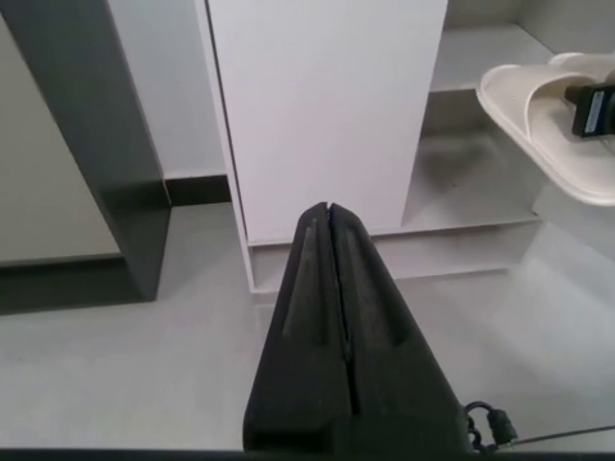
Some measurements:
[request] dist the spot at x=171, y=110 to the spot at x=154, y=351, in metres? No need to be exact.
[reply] Roughly 0.45 metres
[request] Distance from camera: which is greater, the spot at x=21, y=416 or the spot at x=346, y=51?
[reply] The spot at x=21, y=416
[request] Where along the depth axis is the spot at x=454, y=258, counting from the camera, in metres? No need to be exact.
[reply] Roughly 0.81 metres
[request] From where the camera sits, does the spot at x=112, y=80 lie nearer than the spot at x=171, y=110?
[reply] Yes
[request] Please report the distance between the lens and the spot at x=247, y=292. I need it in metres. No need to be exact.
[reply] Roughly 0.79 metres
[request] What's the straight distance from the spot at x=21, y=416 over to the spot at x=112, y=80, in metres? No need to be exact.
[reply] Roughly 0.55 metres
